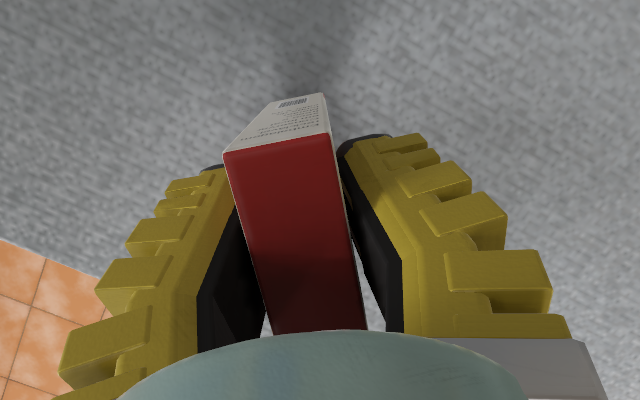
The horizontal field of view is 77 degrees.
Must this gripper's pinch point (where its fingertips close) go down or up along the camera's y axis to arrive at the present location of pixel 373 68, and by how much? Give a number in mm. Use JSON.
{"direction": "up", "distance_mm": 67}

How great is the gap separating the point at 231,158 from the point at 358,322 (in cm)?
4.9

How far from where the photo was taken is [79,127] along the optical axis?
202 millimetres

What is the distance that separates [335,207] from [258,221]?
0.056ft

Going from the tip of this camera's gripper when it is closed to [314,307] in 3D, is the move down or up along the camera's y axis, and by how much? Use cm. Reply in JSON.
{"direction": "down", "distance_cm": 2.1}

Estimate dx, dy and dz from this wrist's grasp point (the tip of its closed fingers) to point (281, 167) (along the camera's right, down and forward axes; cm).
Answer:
(-0.4, -1.1, -3.3)

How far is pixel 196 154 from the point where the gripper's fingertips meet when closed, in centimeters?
11.0

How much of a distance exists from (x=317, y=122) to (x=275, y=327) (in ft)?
0.16

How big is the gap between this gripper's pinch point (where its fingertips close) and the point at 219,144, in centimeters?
10.4

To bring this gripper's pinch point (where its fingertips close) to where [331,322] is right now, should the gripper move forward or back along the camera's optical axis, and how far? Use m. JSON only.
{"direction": "back", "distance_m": 0.020}

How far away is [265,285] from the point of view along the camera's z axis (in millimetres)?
95

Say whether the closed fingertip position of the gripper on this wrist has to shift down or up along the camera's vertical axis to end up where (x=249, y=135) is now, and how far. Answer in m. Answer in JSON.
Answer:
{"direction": "up", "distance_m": 0.020}

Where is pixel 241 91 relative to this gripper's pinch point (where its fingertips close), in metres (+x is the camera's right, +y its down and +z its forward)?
(-0.034, -0.057, 0.079)

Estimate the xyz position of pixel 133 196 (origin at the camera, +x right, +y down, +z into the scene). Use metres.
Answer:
(-0.099, -0.002, 0.215)

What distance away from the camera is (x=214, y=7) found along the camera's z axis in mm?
184

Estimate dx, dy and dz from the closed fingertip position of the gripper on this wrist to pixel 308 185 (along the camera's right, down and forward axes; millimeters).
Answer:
(2, -7, -32)

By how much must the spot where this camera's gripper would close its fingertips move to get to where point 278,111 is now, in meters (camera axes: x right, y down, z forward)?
(-0.009, -0.033, 0.013)

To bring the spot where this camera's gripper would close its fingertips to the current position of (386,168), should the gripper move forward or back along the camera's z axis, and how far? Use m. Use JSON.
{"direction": "back", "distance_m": 0.019}

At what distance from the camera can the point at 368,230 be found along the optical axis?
8.7 cm

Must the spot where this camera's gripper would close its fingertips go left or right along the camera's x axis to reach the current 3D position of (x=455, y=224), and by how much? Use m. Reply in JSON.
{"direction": "right", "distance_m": 0.030}
